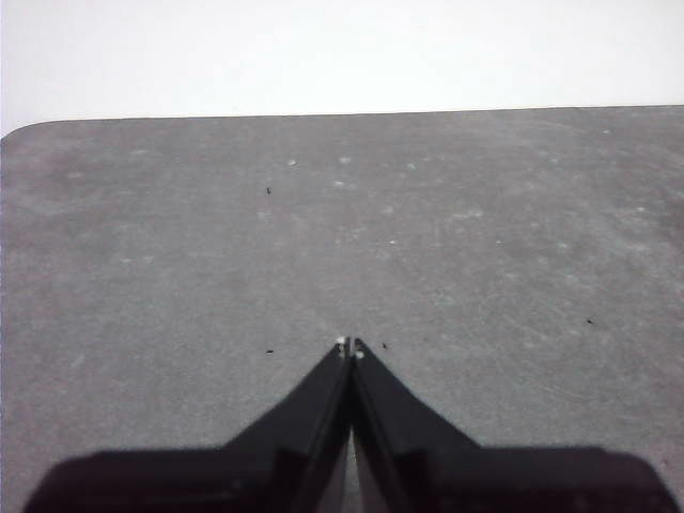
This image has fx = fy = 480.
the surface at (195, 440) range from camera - 25 cm
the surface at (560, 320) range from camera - 34 cm
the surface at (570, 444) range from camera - 26 cm
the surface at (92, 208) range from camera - 47 cm
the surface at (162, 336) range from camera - 32 cm
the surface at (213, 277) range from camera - 38 cm
